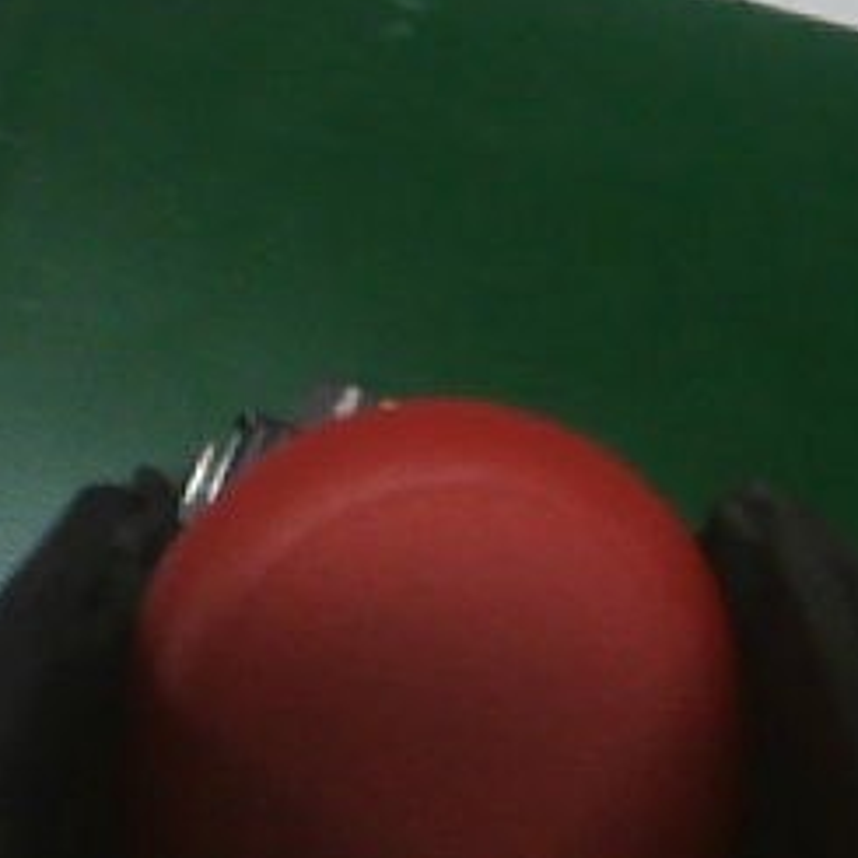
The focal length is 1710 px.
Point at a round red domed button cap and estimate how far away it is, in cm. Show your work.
Pixel: (439, 723)
Opposite edges: (134, 752), (740, 752)
Apparent size = 740 − 134 = 606 px
Real size ≈ 3.8 cm
Distance = focal length × real size ÷ apparent size = 1710 × 3.8 ÷ 606 = 10.7 cm
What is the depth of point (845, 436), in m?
0.211
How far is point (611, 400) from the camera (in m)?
0.207
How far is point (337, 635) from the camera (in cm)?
10.5
